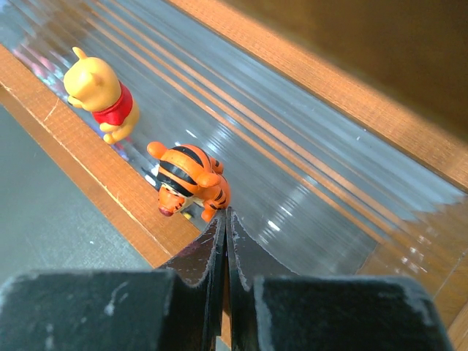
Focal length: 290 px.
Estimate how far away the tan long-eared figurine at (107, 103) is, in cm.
14.7
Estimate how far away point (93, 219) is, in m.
0.322
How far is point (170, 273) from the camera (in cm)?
3.4
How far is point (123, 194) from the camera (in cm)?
15.5
